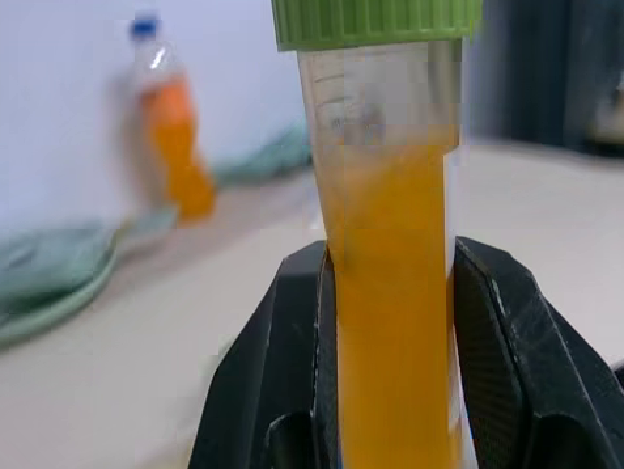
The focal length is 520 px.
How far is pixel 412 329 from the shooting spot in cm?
8.8

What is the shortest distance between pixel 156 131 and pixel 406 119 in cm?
59.9

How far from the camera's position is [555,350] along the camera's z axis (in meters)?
0.063

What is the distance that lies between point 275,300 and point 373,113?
3.1 centimetres

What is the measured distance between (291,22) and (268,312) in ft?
0.137

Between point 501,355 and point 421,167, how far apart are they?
0.097 feet

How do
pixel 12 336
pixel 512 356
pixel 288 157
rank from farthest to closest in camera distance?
pixel 288 157
pixel 12 336
pixel 512 356

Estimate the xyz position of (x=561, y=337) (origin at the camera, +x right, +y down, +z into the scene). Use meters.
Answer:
(0.032, 0.013, 0.065)

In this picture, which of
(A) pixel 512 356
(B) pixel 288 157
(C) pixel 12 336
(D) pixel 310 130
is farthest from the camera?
(B) pixel 288 157

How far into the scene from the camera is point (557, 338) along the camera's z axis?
0.065 metres

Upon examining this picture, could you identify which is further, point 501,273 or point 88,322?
point 88,322

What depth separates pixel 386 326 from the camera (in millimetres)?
89

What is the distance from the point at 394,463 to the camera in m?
0.100

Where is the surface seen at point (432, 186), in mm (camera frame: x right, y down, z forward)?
(19, -7, 80)

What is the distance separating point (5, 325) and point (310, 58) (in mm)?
516

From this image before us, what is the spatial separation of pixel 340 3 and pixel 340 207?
1.25 inches

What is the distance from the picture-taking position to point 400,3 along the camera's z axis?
6.7cm

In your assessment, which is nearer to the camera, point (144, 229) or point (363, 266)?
point (363, 266)

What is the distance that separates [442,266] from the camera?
8.6 centimetres

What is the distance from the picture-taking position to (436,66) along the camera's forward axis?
0.073 metres

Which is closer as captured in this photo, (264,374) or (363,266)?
(264,374)

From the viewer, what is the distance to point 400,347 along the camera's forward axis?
0.090 m

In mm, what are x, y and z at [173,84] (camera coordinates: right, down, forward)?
(-163, -178, 617)
